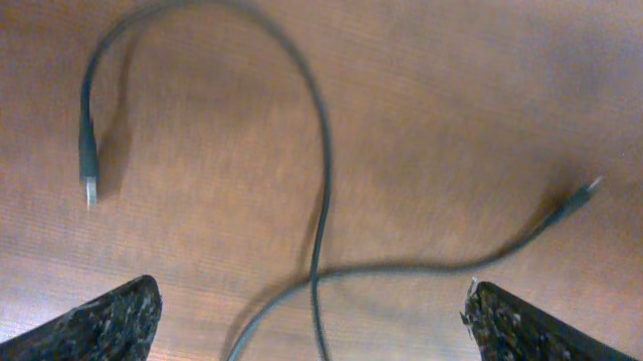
Prompt: Compare the depth of pixel [161, 147] and pixel [559, 338]; which is closer to the camera? Tell me briefly.
Response: Pixel [559, 338] is in front.

Prompt: How far is pixel [396, 278] to pixel [442, 29]? Tell me briefly.
Response: It comes to 17.9 cm.

Prompt: How far into the scene is pixel [396, 278], counting from the camera? Tell me briefly.
Response: It's about 20.9 cm away.

Prompt: Depth of pixel [442, 29] from the viewer? Tell me briefly.
Response: Looks like 23.5 cm.

Prompt: What's the distance to pixel [396, 218] from the camera position? Tell me briefly.
Response: Roughly 21.3 cm.

Prompt: Could you check if pixel [571, 246] is closer to the camera than 40 cm? (yes/no)
Response: Yes

Prompt: Is the separation between pixel [474, 122] and the camera under 12 cm? (yes/no)
Response: No

Prompt: Distance from pixel [161, 147] to pixel [571, 246]? Tell me briefly.
Response: 28.2 cm

